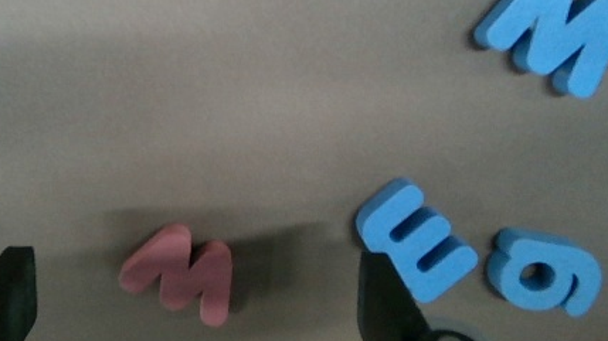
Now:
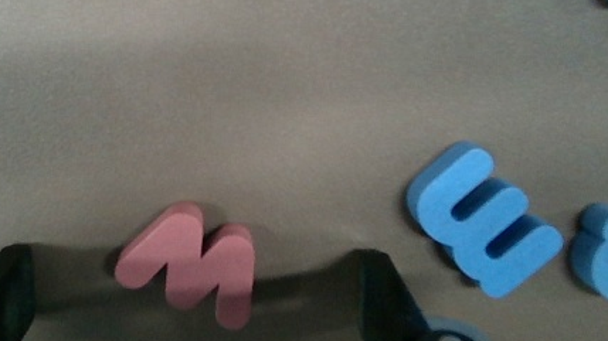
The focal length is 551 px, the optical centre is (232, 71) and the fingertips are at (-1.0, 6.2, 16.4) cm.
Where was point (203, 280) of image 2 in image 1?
[191, 286]
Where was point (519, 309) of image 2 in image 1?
[443, 312]
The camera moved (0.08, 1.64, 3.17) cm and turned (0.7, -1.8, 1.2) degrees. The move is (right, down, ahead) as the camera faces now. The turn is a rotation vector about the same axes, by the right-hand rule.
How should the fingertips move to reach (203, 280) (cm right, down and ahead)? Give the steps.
Match in image 1: (191, 286)
Lens distortion: small
Without the rotation = (191, 286) rotated by (-0.7, 1.8, -1.2) degrees = (213, 294)
Disparity in y = 294 - 280 = 14 px
Pixels from centre = 294 - 71 = 223 px
Depth = (focal length * move down - pixels from centre * move ahead) / disparity = (551 * 1.64 - 223 * 3.17) / 14 = (903.64 - 706.91) / 14 = 196.73 / 14 = 14.1 cm
Right of the camera = (x - centre x) * depth / focal length = (203 - 232) * 14.1 / 551 = -0.7 cm
Down from the camera = (y - centre y) * depth / focal length = (280 - 71) * 14.1 / 551 = 5.3 cm
Offset = (right, down, depth) - fingertips = (-0.7, 5.3, 14.1) - (-1.0, 6.2, 16.4) = (0.3, -0.9, -2.3) cm
Between the fingers? maybe
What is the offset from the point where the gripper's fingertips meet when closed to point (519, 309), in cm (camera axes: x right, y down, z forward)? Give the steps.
Match in image 1: (443, 312)
Lens distortion: small
Without the rotation = (443, 312) rotated by (-0.7, 1.8, -1.2) degrees = (470, 318)
Disparity in x = 470 - 519 = -49 px
Pixels from centre = 470 - 232 = 238 px
Depth = (focal length * move right - pixels from centre * move ahead) / disparity = (551 * 0.08 - 238 * 3.17) / (-49) = (44.08 - 754.46) / (-49) = -710.38 / (-49) = 14.5 cm
Right of the camera = (x - centre x) * depth / focal length = (519 - 232) * 14.5 / 551 = 7.6 cm
Down from the camera = (y - centre y) * depth / focal length = (309 - 71) * 14.5 / 551 = 6.3 cm
Offset = (right, down, depth) - fingertips = (7.6, 6.3, 14.5) - (-1.0, 6.2, 16.4) = (8.6, 0.1, -1.9) cm
Between the fingers? no
